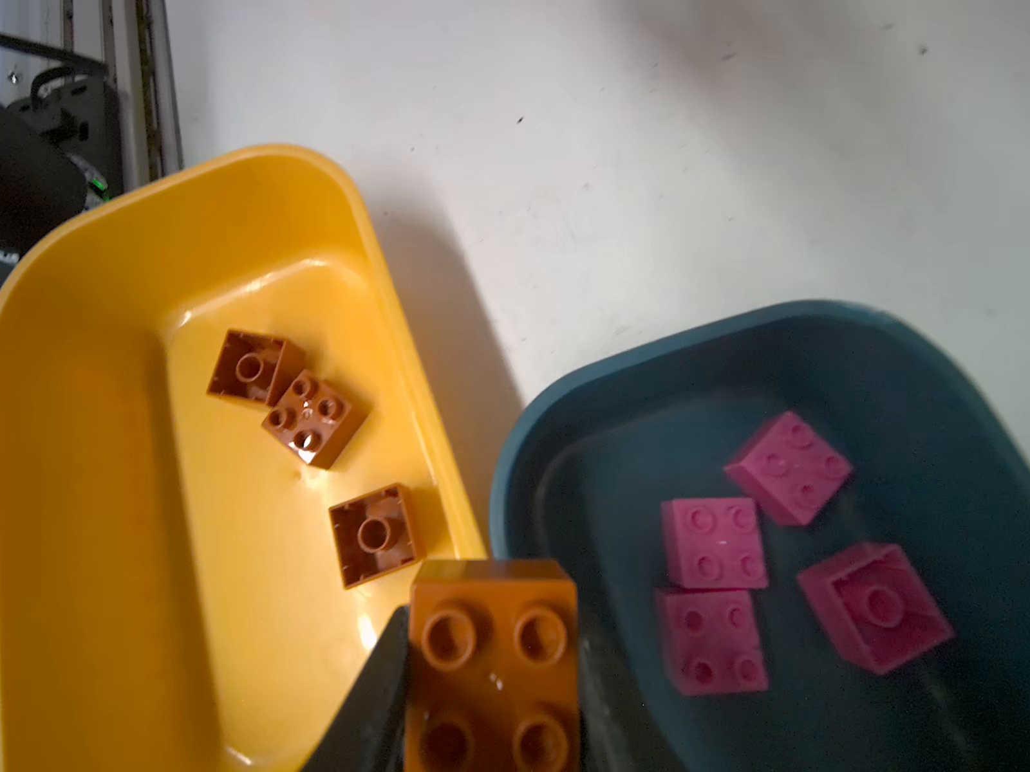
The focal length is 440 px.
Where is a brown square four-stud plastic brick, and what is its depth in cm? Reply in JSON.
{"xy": [495, 635], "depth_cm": 7.6}
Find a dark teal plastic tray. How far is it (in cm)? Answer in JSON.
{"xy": [545, 413], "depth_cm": 15.0}
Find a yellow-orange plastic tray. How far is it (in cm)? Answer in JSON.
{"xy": [77, 468], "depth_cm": 18.7}
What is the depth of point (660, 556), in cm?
18.9
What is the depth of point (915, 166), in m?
0.234
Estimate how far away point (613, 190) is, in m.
0.245
